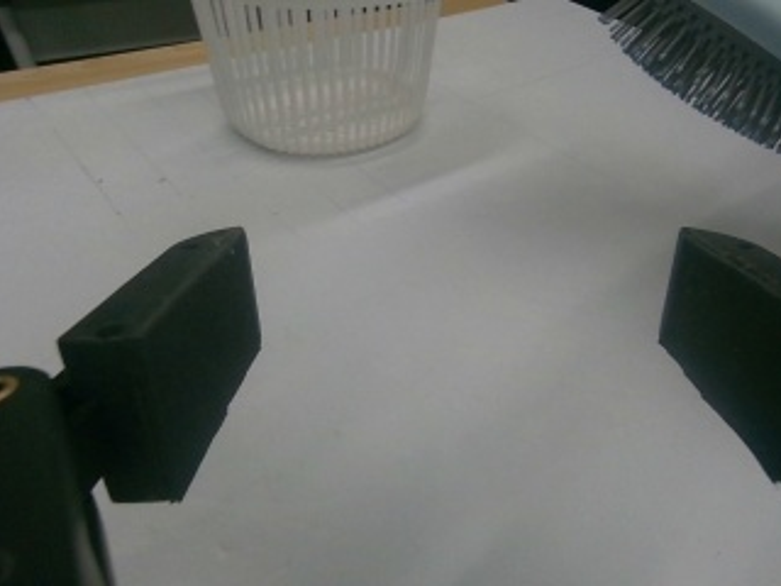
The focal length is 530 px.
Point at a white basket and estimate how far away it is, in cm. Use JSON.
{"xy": [320, 62], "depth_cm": 26.7}
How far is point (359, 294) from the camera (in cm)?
23.0
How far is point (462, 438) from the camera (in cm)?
18.4
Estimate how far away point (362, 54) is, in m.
0.272
